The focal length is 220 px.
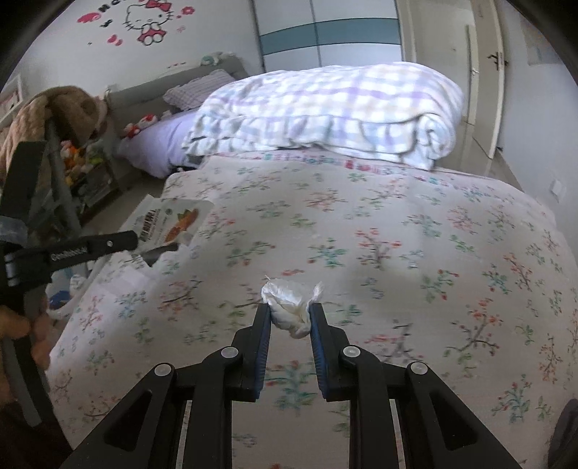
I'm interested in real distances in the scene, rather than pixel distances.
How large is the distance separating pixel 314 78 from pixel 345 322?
44.6 centimetres

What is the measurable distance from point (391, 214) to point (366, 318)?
0.472 feet

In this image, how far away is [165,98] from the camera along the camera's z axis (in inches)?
48.45

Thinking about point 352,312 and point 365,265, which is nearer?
point 352,312

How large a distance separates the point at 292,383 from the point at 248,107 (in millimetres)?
526

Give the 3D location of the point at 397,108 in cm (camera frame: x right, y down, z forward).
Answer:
(15.7, -21.3, 24.8)

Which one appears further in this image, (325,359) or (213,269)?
(213,269)

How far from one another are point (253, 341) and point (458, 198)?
0.346 metres

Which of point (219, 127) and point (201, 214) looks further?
point (219, 127)

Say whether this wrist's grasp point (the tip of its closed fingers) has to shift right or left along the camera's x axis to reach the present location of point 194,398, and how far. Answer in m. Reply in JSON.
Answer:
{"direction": "left", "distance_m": 0.029}

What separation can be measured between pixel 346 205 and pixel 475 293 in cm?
18.8

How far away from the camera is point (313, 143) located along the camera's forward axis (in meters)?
0.339

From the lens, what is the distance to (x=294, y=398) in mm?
131

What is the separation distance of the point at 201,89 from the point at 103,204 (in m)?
1.200

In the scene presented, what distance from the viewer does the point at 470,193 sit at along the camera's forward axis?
268 millimetres

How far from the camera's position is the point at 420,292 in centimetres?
17.3

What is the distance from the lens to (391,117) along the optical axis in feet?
0.853

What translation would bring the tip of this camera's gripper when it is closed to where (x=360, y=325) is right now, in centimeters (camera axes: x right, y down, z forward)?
(5.4, 2.0, 3.5)

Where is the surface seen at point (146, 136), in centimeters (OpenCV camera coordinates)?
(-78.3, -63.6, 90.4)

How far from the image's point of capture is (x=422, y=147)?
0.882 ft

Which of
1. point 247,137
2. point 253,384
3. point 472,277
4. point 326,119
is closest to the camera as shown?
point 253,384

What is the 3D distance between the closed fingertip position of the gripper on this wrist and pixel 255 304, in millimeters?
70

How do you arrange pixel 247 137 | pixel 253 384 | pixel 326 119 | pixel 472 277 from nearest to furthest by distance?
pixel 253 384 < pixel 472 277 < pixel 326 119 < pixel 247 137

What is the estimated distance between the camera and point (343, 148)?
0.336 metres

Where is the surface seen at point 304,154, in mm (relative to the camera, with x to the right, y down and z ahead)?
(25, -183, 383)

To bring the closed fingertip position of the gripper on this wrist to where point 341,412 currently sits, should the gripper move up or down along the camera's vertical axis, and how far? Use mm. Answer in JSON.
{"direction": "down", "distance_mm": 70}

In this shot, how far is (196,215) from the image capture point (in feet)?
0.647
